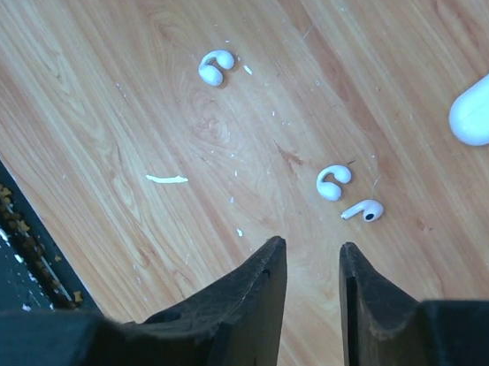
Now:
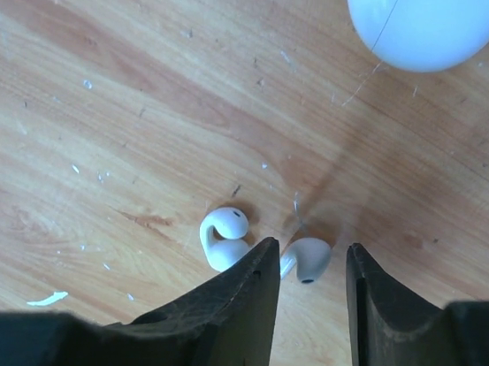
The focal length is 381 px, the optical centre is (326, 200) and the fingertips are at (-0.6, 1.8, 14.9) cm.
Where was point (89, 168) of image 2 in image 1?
[281, 116]
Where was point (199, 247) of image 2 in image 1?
[309, 183]
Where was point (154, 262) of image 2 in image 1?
[271, 182]
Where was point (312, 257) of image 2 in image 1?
[373, 209]
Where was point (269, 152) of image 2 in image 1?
[379, 150]
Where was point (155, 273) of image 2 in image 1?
[264, 189]
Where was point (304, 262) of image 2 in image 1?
[369, 210]
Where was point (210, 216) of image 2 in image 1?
[333, 166]
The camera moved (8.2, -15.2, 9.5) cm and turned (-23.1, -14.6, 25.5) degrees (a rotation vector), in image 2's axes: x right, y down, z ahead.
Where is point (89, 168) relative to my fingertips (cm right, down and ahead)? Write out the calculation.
Same point in image 1: (281, 116)
Lens distortion: small
Corrected for the turn = (281, 116) rotated by (23.1, 14.6, -25.5) degrees = (302, -53)
Parallax in y = -53 - 168 = -221 px
Pixels from centre = -53 - 200 = -253 px
Depth = (focal length * move down - pixels from centre * move ahead) / parallax = (381 * (-15.2) - (-253) * 9.5) / (-221) = (-5791.2 - (-2403.5)) / (-221) = -3387.7 / (-221) = 15.3 cm
Right of the camera = (x - centre x) * depth / focal length = (89 - 326) * 15.3 / 381 = -9.5 cm
Down from the camera = (y - centre y) * depth / focal length = (168 - 200) * 15.3 / 381 = -1.3 cm
From the fingertips = (right, down, depth) - fingertips = (-9.5, -1.3, 15.3) - (-0.6, 1.8, 14.9) = (-8.9, -3.1, 0.4) cm
Between the fingers? no
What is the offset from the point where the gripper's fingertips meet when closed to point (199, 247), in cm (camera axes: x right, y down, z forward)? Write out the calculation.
Same point in image 1: (309, 183)
Lens distortion: small
Corrected for the turn = (309, 183) rotated by (23.1, 14.6, -25.5) degrees = (365, 7)
Parallax in y = 7 - 247 = -240 px
Pixels from centre = 7 - 200 = -193 px
Depth = (focal length * move down - pixels from centre * move ahead) / parallax = (381 * (-15.2) - (-193) * 9.5) / (-240) = (-5791.2 - (-1833.5)) / (-240) = -3957.7 / (-240) = 16.5 cm
Right of the camera = (x - centre x) * depth / focal length = (199 - 326) * 16.5 / 381 = -5.5 cm
Down from the camera = (y - centre y) * depth / focal length = (247 - 200) * 16.5 / 381 = 2.0 cm
From the fingertips = (right, down, depth) - fingertips = (-5.5, 2.0, 16.5) - (-0.6, 1.8, 14.9) = (-4.9, 0.2, 1.6) cm
Between the fingers? maybe
